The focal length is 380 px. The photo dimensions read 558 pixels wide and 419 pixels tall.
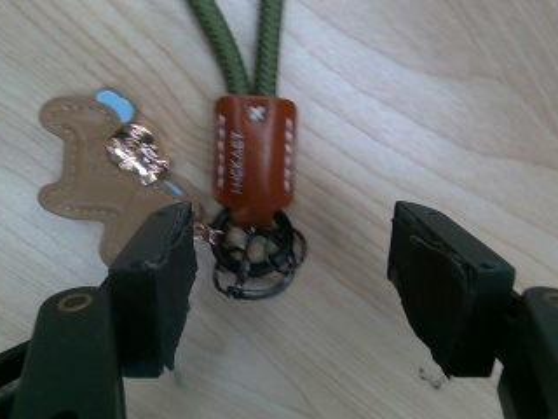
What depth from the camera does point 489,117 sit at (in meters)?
0.13

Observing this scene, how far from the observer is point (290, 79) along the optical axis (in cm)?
11.8

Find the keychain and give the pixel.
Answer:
(253, 164)

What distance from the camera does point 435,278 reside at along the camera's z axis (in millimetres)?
80

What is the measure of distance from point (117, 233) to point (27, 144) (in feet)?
0.13

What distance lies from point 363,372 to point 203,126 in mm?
110

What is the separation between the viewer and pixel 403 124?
0.12m

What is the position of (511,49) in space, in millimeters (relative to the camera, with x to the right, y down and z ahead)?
(74, -51, 123)

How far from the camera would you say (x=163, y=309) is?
0.07m

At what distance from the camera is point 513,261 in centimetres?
14.3

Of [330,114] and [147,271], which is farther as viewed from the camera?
[330,114]

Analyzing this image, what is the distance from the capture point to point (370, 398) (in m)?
0.15

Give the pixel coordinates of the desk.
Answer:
(503, 105)

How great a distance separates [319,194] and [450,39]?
63 millimetres

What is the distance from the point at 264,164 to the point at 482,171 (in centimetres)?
7.7

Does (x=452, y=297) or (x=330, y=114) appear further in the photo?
(x=330, y=114)

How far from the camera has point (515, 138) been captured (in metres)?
0.13

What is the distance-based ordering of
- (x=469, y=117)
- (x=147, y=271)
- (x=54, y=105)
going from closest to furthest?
1. (x=147, y=271)
2. (x=54, y=105)
3. (x=469, y=117)

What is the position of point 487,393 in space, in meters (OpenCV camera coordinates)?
(0.085, 0.076, 0.158)
